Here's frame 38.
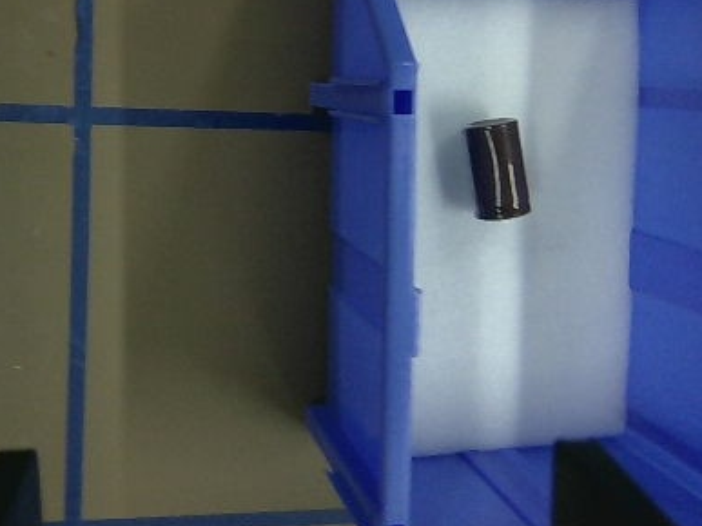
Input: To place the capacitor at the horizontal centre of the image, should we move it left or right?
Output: left
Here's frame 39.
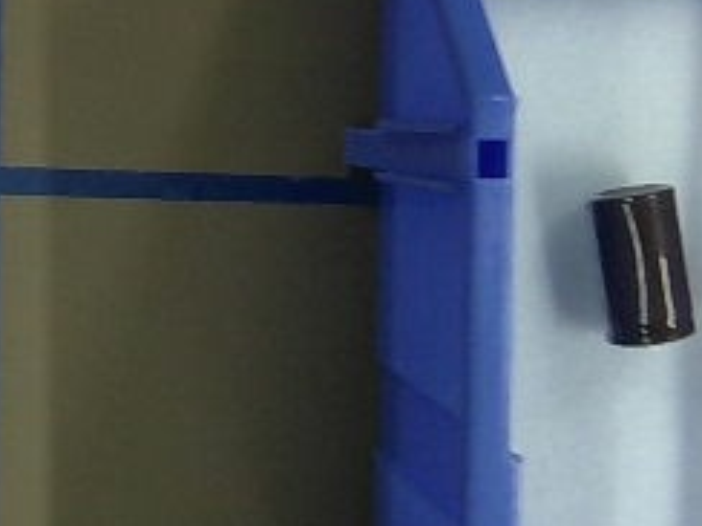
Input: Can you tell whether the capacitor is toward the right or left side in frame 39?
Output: right
